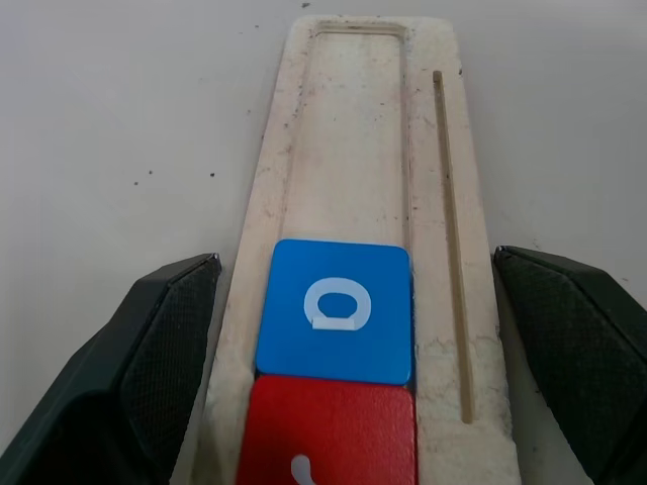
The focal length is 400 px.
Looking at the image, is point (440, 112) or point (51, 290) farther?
point (440, 112)

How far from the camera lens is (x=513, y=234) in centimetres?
10.5

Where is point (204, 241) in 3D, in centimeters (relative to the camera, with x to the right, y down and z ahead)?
(-3.3, -0.1, 11.1)

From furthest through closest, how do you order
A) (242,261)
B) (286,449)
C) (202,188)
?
(202,188), (242,261), (286,449)

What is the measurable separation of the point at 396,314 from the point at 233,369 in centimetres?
3.7

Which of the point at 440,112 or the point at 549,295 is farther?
the point at 440,112

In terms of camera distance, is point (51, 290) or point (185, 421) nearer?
point (185, 421)

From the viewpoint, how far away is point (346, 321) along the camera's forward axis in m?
0.086

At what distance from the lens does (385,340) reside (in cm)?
8.3

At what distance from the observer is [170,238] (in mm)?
110

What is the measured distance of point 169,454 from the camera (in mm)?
70

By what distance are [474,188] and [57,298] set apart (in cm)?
11.3

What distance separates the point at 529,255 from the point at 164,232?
0.093m

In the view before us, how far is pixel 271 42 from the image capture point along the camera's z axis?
150mm

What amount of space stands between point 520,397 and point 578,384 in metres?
0.023

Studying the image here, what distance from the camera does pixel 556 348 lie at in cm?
7.6

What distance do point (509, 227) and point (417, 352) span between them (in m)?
0.046

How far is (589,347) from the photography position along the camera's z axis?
0.067 meters

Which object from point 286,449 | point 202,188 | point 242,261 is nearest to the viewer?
point 286,449

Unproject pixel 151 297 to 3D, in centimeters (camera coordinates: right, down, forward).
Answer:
(-3.1, 1.0, 7.1)

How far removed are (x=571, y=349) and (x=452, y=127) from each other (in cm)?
7.1

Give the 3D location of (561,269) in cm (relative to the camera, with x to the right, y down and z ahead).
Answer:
(4.6, 0.5, 7.6)

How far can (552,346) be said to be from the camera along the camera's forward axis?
0.077m
